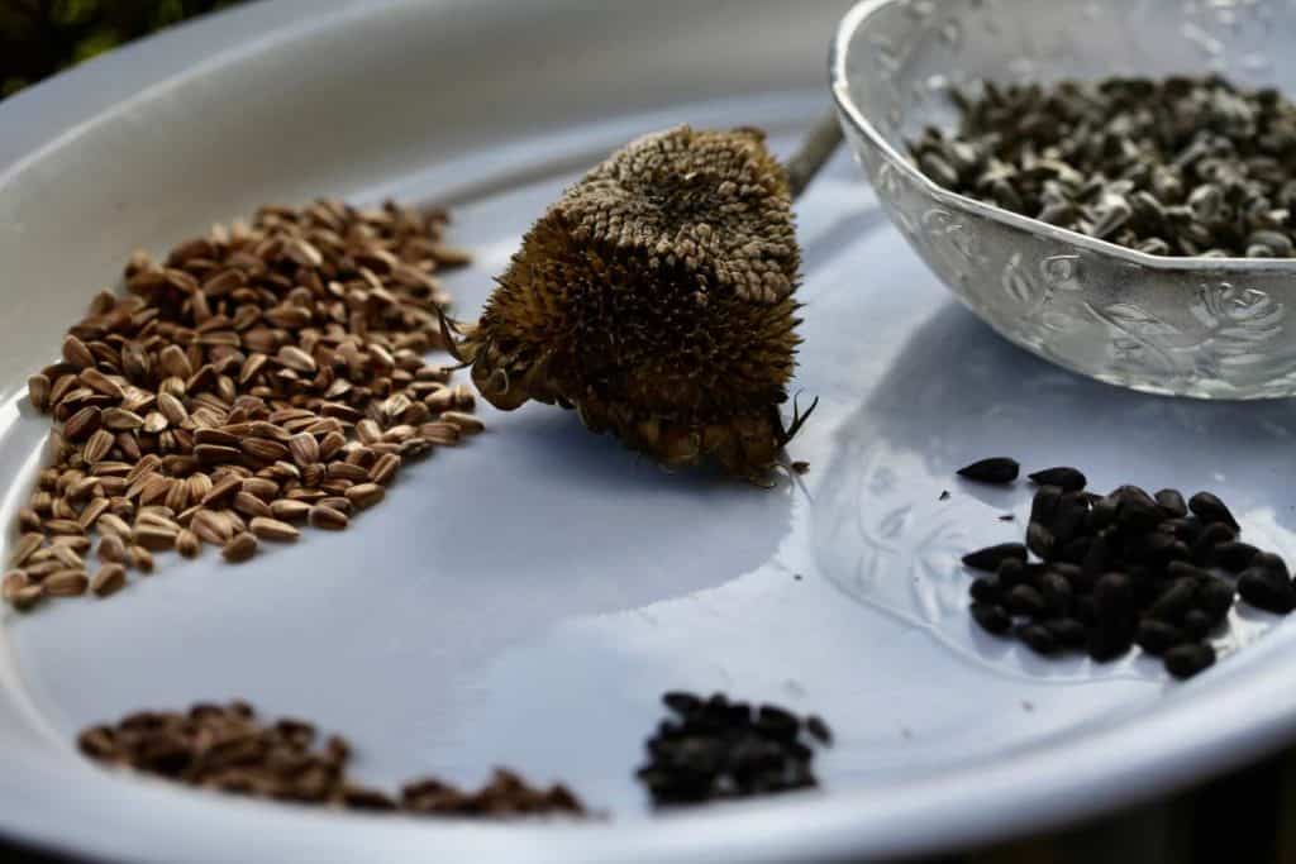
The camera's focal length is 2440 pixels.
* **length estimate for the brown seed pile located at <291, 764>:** 96 millimeters
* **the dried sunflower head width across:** 74 millimeters
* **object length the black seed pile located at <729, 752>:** 35 millimeters
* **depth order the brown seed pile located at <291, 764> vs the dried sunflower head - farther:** the dried sunflower head
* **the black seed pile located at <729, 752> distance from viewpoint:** 469 millimeters
